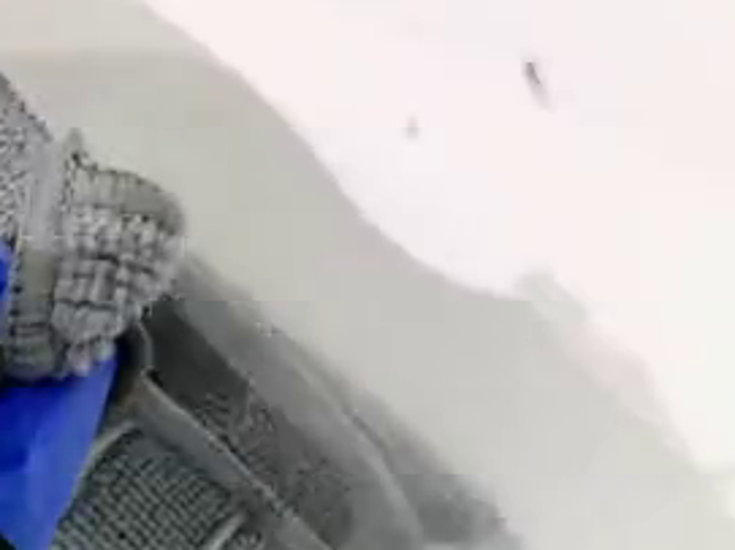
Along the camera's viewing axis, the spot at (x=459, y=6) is 20.0 centimetres out.
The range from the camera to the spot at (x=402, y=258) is 21.2 centimetres.
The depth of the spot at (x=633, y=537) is 21.0 centimetres.
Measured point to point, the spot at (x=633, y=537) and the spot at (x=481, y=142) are 6.9 centimetres apart.
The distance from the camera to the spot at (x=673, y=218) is 19.6 centimetres.
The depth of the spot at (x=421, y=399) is 21.6 centimetres.
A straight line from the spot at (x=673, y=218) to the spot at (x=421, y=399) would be 5.2 centimetres long.
